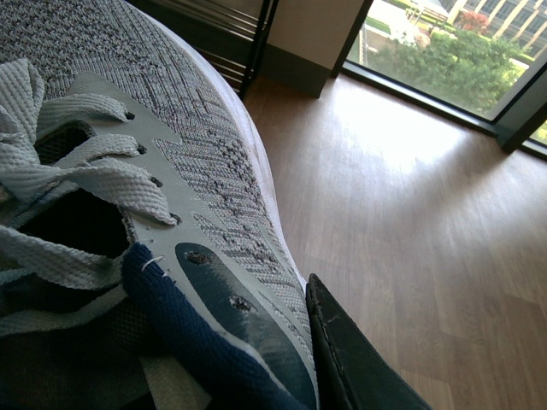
3D distance between the spot at pixel 535,210 and the spot at pixel 273,260: 151.6 centimetres
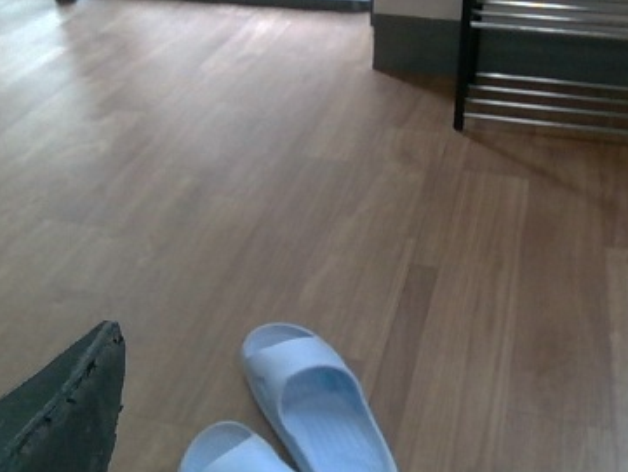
3D distance between the spot at pixel 378,467 and the spot at pixel 113,391: 60.9 centimetres
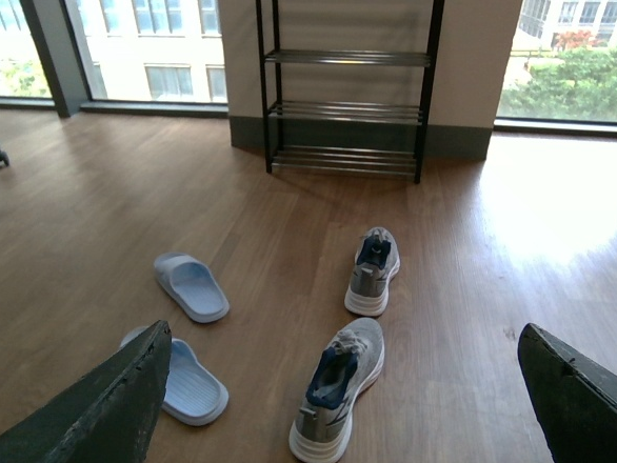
3D distance between the spot at pixel 73,138 and the spot at pixel 360,367: 157.2 centimetres
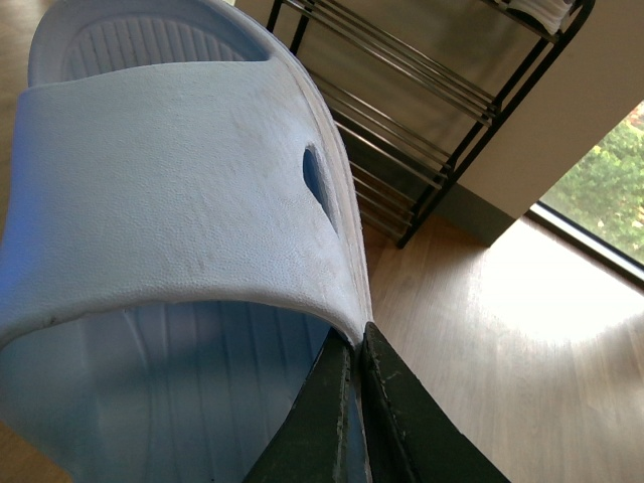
3D distance between the spot at pixel 268,363 and the spot at pixel 198,320: 3.3 centimetres
